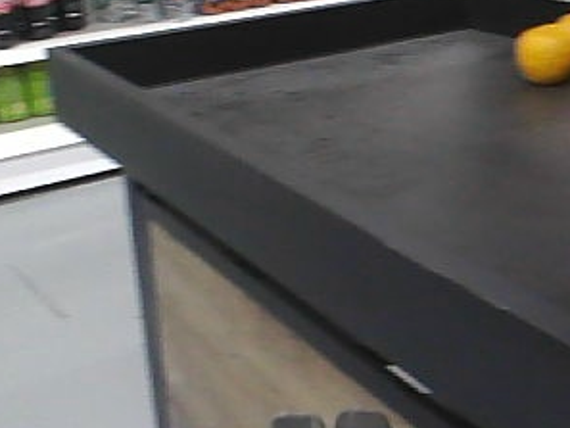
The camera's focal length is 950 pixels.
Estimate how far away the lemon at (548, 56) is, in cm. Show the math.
Real span ≈ 7.9 cm
Edge pixels: (548, 23), (548, 83)
Apparent span = 83 - 23 = 60 px
Distance from the camera = focal length × real span / apparent span = 950 × 7.9 / 60 = 125.1 cm
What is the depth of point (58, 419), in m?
1.828
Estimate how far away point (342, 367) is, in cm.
89.9
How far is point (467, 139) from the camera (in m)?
1.072
